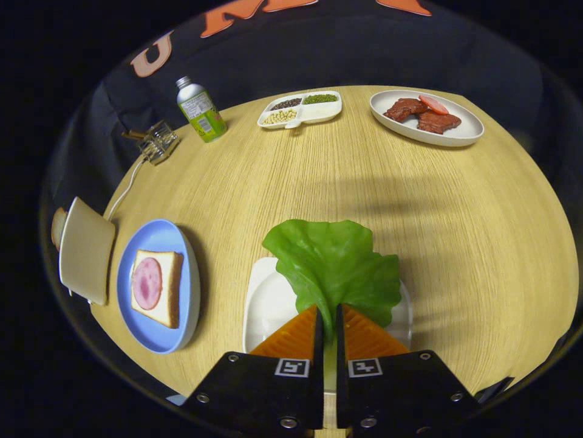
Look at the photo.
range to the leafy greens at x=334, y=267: 14.4 cm
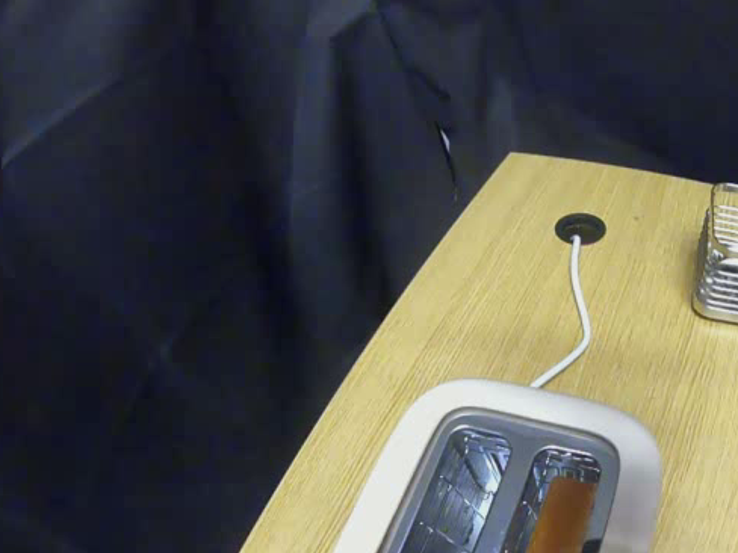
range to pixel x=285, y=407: 86.5 cm
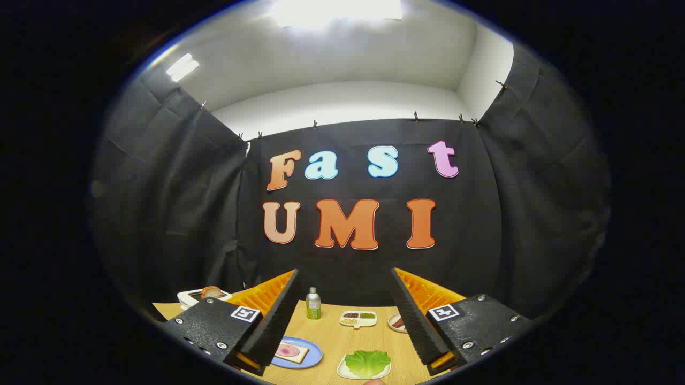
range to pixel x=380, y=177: 105.2 cm
